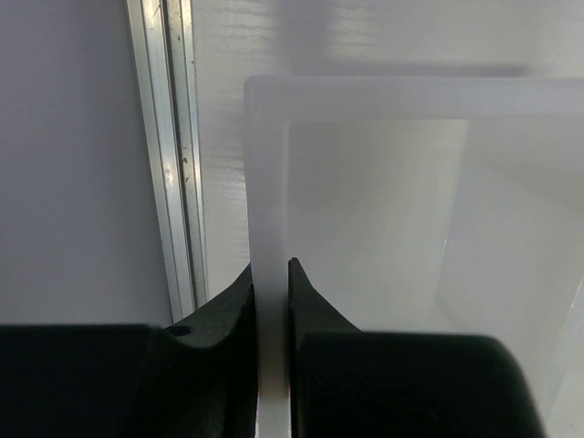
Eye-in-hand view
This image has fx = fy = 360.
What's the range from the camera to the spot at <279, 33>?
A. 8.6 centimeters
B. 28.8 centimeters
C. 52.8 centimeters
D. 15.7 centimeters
D
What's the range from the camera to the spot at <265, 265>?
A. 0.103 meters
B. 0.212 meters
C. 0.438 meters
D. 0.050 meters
A
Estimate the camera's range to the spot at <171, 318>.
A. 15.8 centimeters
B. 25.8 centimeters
B
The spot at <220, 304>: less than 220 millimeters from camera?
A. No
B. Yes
B
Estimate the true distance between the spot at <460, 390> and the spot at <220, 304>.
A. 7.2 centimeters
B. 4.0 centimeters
A
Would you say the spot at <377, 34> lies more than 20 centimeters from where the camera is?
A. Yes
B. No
B
